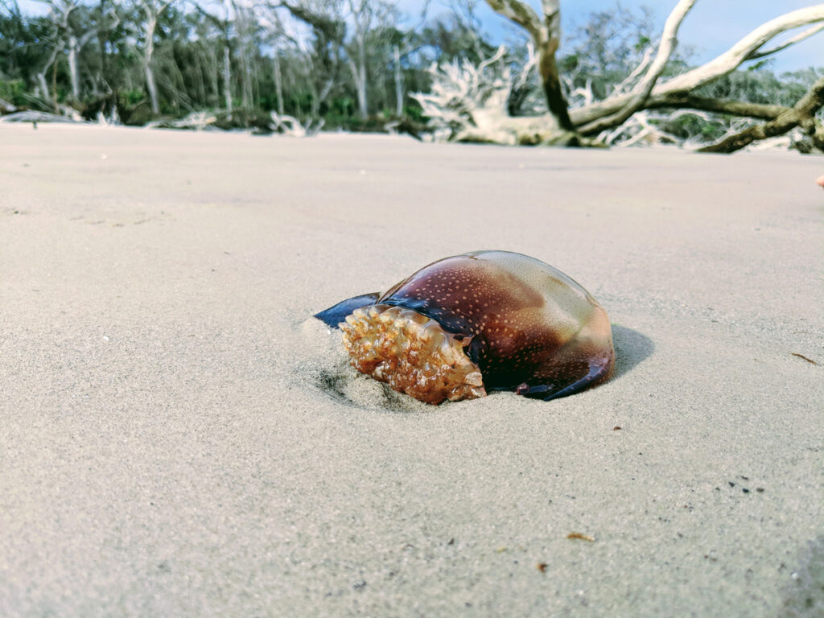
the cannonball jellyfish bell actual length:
7 inches
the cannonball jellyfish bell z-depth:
20 inches
